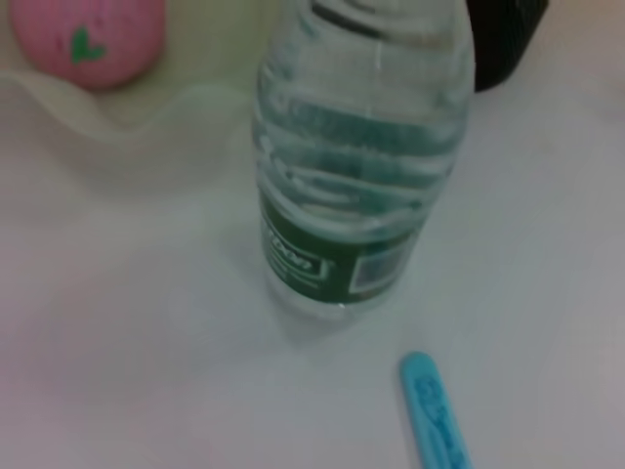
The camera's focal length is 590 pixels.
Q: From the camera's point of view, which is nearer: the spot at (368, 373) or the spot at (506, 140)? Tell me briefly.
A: Closer: the spot at (368, 373)
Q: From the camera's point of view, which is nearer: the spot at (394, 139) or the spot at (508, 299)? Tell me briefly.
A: Closer: the spot at (394, 139)
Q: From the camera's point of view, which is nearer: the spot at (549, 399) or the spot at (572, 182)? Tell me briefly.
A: Closer: the spot at (549, 399)
